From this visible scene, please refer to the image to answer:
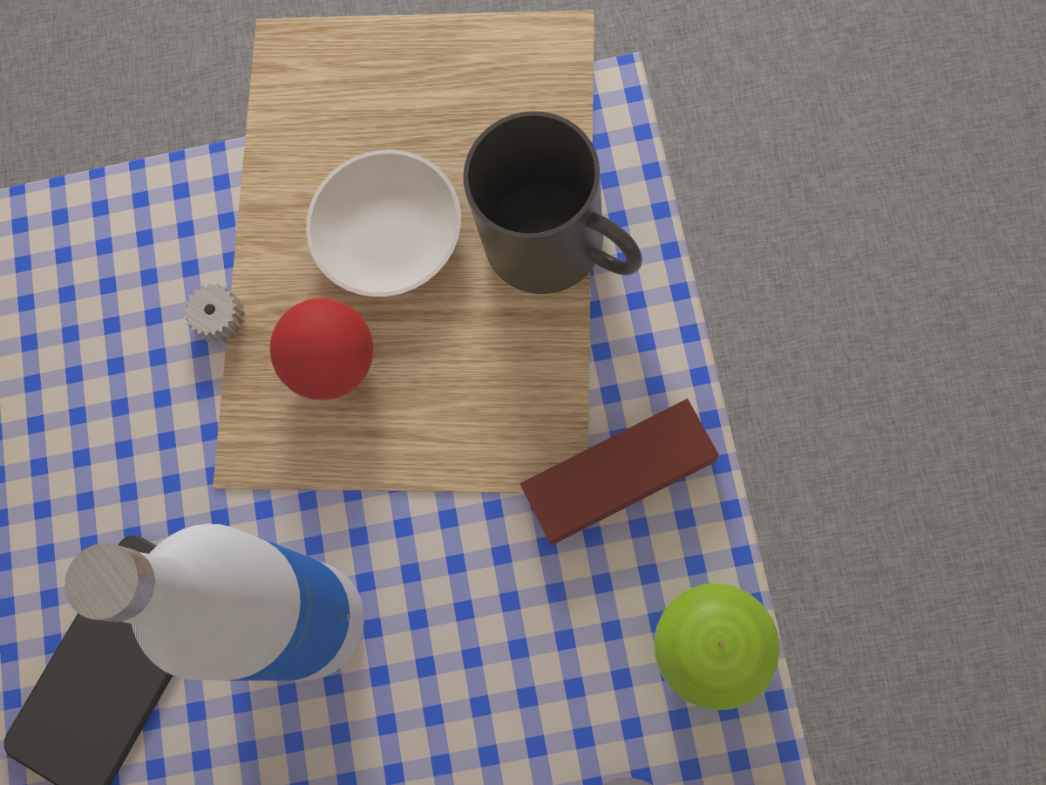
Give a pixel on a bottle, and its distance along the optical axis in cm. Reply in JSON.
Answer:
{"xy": [223, 605], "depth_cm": 53.1}

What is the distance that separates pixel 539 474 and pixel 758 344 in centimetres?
100.8

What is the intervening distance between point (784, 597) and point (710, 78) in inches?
31.28

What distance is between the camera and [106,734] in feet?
2.41

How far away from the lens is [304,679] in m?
0.71

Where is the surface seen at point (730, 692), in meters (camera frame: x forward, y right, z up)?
(0.658, 0.118, -0.171)

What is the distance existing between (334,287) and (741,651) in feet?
1.20

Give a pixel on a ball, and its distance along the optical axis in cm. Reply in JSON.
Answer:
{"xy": [321, 349], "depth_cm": 72.1}

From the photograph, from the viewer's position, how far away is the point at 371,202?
0.81 m

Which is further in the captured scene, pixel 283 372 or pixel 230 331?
pixel 230 331

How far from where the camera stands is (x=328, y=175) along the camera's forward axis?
79.6 centimetres

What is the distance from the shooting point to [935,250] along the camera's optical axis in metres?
1.69

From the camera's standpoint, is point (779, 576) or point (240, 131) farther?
point (240, 131)

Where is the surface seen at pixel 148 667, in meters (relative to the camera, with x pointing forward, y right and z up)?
(0.741, -0.240, -0.177)

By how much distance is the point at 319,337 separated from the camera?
2.368 ft

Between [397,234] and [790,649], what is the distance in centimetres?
100.1

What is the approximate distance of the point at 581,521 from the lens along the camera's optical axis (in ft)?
2.37

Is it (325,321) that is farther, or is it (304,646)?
(325,321)

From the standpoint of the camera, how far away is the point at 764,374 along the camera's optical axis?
1.66 m
